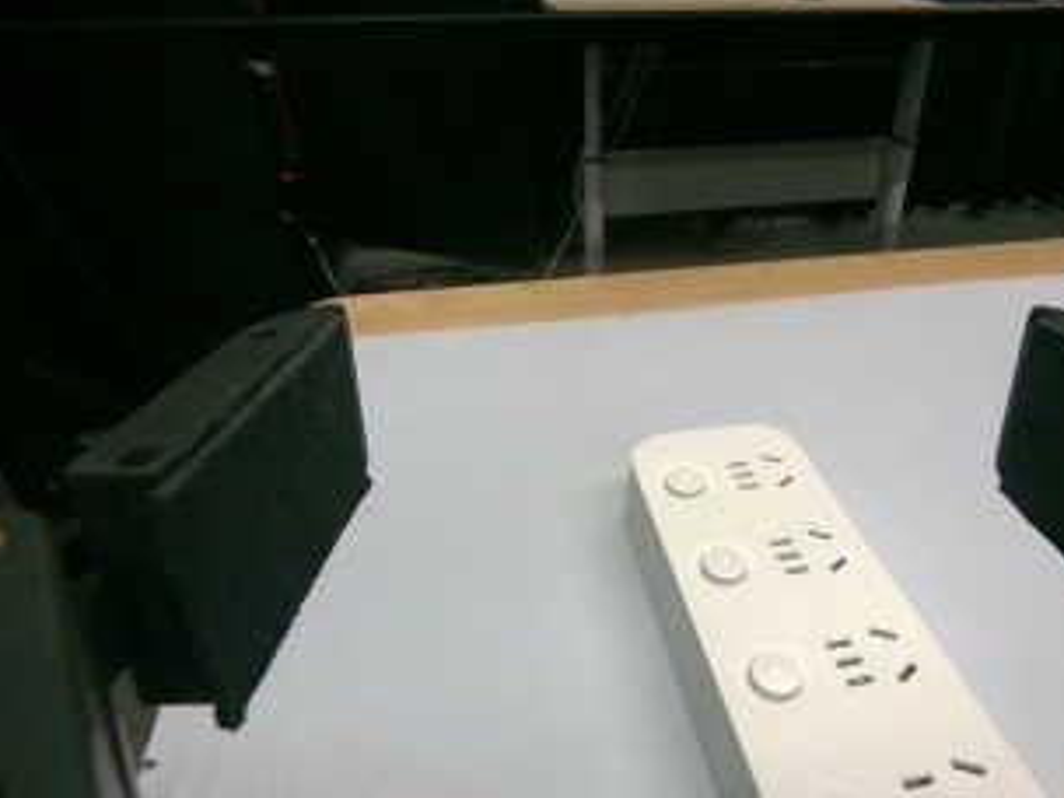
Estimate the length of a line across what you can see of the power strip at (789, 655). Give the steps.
Actual span ≈ 7.6 cm
Endpoints: (697, 720), (895, 581)
Apparent span = √((895 − 697)² + (720 − 581)²) = 242 px
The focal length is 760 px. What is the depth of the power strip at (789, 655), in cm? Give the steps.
Distance from the camera = focal length × actual span ÷ apparent span = 760 × 7.6 ÷ 242 = 23.9 cm
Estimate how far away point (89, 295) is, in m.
1.224
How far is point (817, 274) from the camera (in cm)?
59.1
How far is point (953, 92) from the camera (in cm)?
236.7
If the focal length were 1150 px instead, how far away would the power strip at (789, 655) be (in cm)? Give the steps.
Distance from the camera = focal length × actual span ÷ apparent span = 1150 × 7.6 ÷ 242 = 36.1 cm
